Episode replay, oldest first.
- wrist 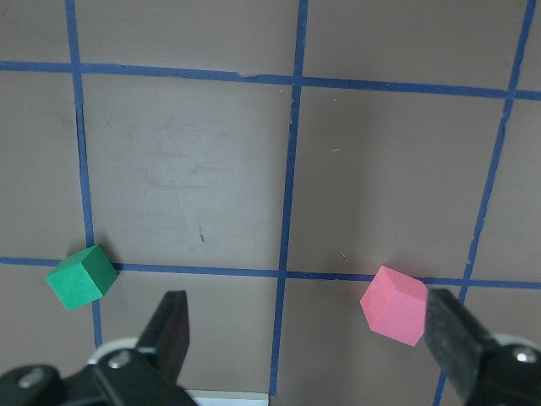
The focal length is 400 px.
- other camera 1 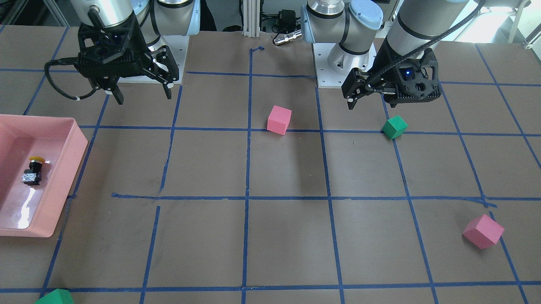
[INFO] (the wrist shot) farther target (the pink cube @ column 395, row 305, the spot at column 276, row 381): the spot at column 276, row 381
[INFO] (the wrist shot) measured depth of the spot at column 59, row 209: 47.6 cm
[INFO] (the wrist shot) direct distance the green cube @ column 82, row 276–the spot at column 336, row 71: 36.4 cm
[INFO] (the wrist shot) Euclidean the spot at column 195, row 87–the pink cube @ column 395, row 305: 33.1 cm
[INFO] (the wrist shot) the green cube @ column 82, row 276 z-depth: 44.8 cm
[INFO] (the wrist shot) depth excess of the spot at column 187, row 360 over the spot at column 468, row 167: 8.3 cm
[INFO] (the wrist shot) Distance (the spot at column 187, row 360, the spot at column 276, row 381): 13.0 cm
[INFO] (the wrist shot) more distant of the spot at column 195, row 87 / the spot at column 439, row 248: the spot at column 439, row 248
